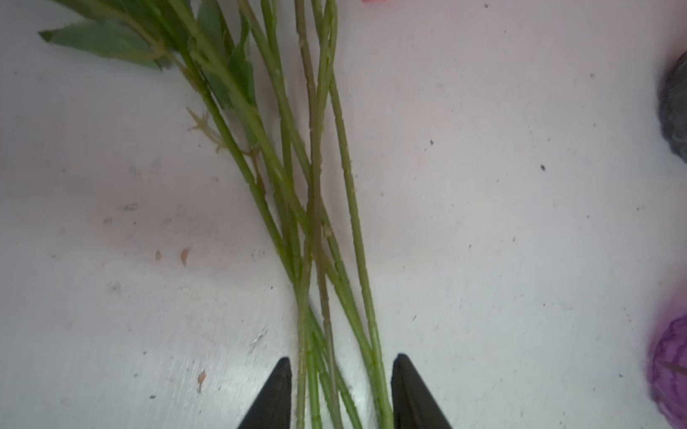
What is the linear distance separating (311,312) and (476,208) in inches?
4.98

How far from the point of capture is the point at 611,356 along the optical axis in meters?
0.224

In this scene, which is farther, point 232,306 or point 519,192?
point 519,192

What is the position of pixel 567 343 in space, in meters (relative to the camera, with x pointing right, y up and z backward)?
(0.168, -0.091, -0.213)

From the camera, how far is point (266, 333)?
15.9 centimetres

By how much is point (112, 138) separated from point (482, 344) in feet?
0.817

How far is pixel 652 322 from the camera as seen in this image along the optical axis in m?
0.235

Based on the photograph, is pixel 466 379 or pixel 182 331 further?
pixel 466 379

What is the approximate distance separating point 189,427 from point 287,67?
193 mm

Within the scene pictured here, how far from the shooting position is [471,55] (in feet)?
0.626

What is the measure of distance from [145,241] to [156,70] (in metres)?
0.082

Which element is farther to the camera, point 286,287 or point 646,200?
point 646,200

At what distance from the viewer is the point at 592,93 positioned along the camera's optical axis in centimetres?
21.8

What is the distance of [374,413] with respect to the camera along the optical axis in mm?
175

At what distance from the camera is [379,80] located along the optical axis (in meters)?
0.174

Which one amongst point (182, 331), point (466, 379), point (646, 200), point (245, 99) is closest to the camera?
point (245, 99)

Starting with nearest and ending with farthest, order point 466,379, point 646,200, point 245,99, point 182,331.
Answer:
1. point 245,99
2. point 182,331
3. point 466,379
4. point 646,200

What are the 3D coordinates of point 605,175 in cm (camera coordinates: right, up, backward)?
(20.5, 2.8, -22.1)

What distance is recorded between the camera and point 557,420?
0.211 meters

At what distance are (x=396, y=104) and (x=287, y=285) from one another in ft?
0.405

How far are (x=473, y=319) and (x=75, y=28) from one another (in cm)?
26.4

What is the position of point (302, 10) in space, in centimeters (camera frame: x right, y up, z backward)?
(-2.3, 10.9, -16.0)

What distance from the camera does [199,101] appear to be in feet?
0.490
